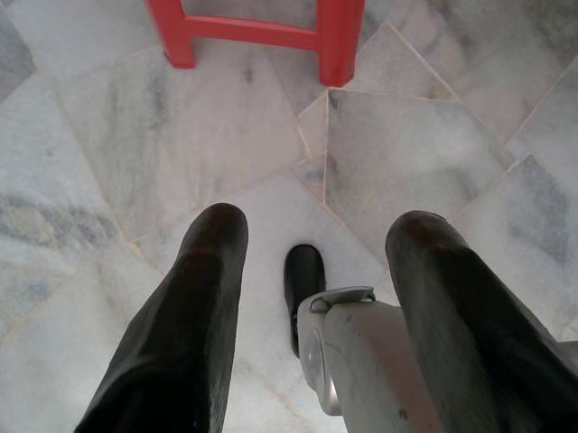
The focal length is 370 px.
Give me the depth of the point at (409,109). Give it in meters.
0.683 meters
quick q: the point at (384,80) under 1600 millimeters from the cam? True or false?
True
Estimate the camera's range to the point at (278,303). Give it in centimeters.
66.0 centimeters
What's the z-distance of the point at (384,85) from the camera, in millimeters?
685 millimeters
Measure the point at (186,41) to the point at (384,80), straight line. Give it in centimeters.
35.5 centimeters
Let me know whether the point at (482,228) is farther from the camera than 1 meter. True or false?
False
